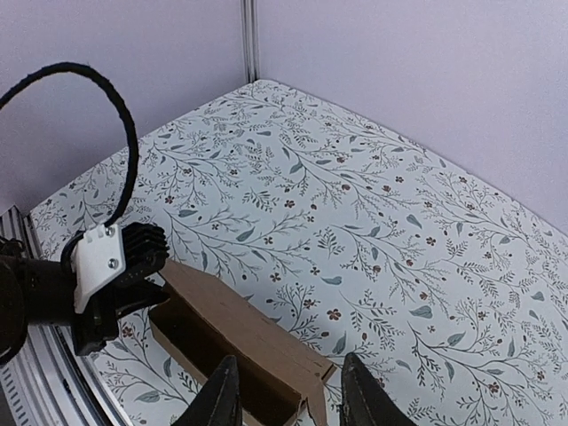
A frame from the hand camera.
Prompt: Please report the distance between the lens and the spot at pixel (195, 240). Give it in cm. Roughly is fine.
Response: Around 44cm.

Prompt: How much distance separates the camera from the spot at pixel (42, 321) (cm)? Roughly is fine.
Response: It's about 17cm away.

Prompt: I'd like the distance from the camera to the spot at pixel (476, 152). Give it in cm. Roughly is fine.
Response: Depth: 52cm.

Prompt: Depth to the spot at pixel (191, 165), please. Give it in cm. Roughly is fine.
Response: Looks like 56cm.

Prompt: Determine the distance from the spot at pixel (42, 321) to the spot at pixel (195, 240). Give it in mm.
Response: ~278mm

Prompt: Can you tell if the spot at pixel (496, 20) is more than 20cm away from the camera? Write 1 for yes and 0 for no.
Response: 1

